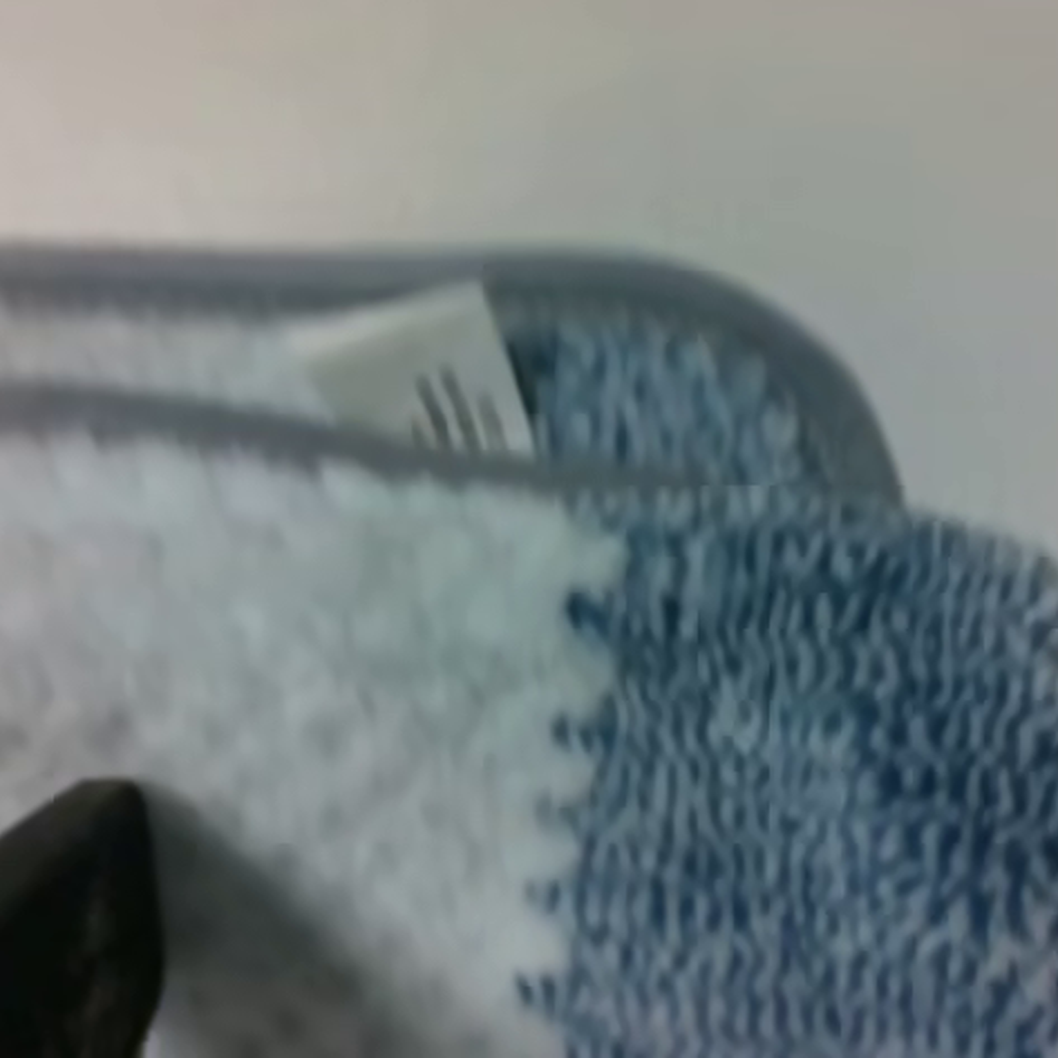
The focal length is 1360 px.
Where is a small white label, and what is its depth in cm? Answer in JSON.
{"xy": [414, 365], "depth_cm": 14.3}
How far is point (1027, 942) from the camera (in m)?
0.118
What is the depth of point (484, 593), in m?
0.119
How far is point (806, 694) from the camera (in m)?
0.119
